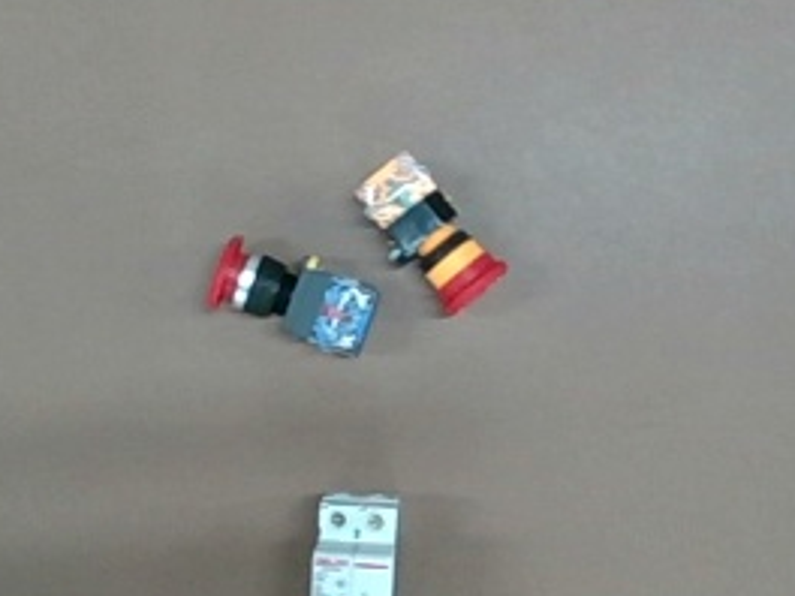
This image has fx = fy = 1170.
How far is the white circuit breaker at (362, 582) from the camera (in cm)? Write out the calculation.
Actual size ≈ 3.6 cm
Edge pixels: (311, 581), (392, 584)
Apparent size = √((392 − 311)² + (584 − 581)²) = 81 px
Depth = focal length × actual size / apparent size = 1170 × 3.6 / 81 = 52.0 cm
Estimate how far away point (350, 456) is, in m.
0.58
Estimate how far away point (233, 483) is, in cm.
57.8
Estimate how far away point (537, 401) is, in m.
0.58
